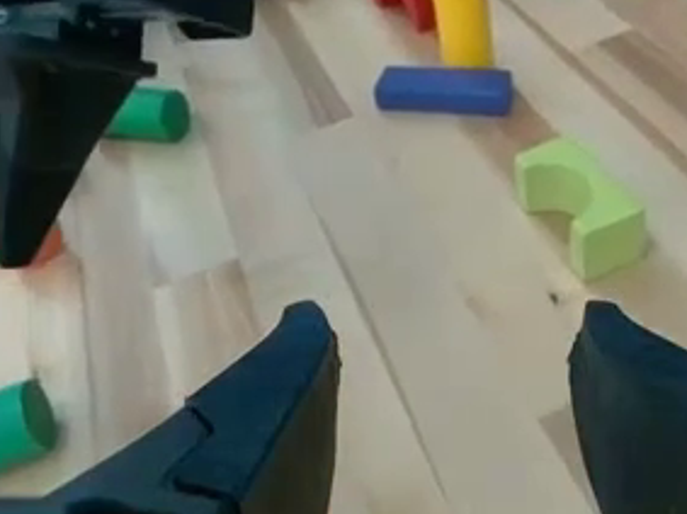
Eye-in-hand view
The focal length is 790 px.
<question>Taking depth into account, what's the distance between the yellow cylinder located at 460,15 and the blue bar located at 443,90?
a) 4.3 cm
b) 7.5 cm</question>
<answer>a</answer>
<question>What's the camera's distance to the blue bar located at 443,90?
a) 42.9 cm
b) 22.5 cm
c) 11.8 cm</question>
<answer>a</answer>
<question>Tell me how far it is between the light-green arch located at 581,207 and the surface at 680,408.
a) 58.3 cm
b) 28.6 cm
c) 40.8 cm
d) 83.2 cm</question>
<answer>b</answer>
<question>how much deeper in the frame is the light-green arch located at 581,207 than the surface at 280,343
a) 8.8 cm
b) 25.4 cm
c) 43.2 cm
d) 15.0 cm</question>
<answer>b</answer>
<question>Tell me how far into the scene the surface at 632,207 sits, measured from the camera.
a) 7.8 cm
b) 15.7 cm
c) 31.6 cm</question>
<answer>c</answer>
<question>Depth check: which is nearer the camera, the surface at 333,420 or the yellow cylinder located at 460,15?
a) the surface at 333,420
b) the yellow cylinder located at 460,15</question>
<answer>a</answer>
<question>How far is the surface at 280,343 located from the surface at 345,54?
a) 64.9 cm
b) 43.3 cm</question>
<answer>b</answer>
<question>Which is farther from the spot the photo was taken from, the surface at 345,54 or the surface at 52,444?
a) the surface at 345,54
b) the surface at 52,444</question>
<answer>a</answer>
